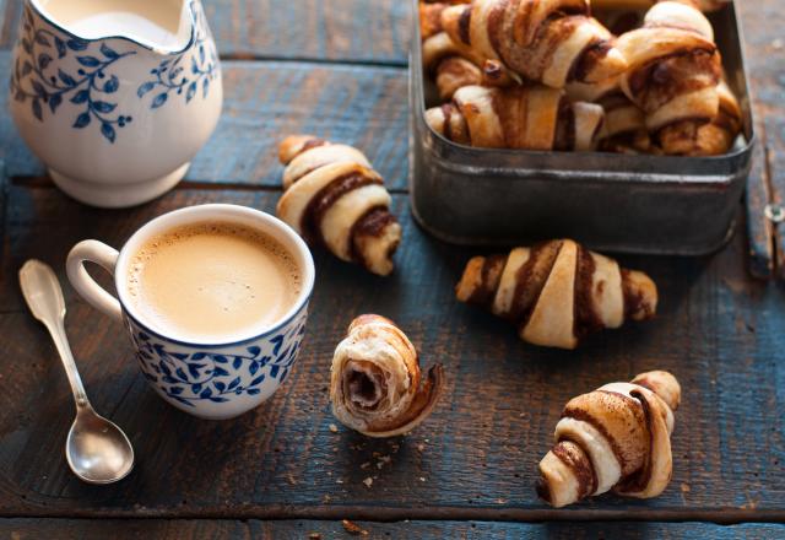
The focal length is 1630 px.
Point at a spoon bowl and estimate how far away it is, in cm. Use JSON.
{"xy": [98, 449], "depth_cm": 62.8}
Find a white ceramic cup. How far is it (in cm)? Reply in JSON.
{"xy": [201, 361], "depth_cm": 59.5}
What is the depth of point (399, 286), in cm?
70.4
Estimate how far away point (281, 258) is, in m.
0.630
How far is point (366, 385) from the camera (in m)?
0.625
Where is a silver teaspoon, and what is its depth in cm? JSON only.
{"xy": [88, 428], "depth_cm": 63.2}
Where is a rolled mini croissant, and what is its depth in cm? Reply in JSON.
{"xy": [558, 291], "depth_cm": 66.8}
